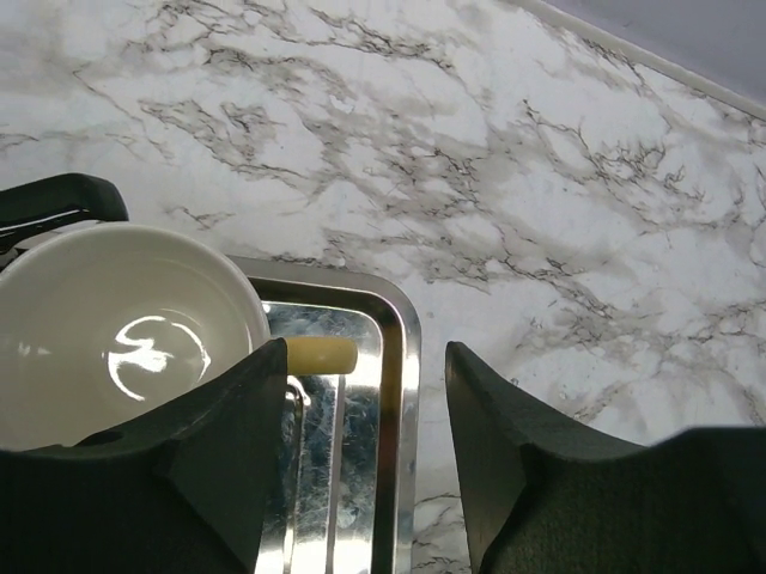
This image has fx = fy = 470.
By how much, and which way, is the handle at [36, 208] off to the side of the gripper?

left 9.7 cm

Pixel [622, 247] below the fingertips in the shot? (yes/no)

no

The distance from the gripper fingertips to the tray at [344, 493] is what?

14.2 cm

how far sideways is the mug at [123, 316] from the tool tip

left 8.1 cm

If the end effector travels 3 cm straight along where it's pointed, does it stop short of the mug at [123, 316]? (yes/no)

no

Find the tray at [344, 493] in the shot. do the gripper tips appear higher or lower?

higher

